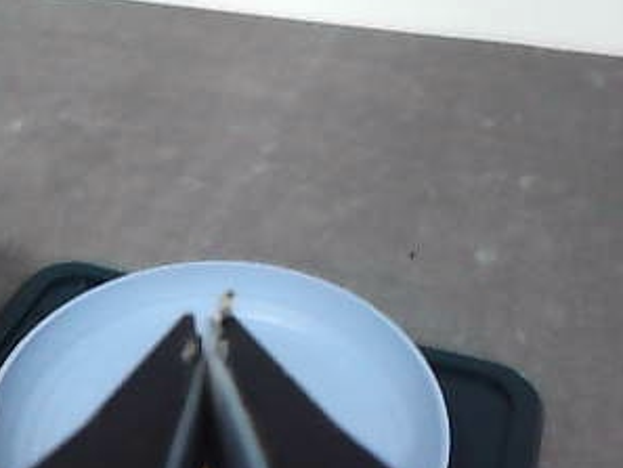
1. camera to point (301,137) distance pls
~64.7 cm.
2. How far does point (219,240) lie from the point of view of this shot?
~55.5 cm.
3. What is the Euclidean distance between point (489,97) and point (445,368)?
~28.6 cm.
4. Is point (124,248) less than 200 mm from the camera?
No.
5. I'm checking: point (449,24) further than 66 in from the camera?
No.
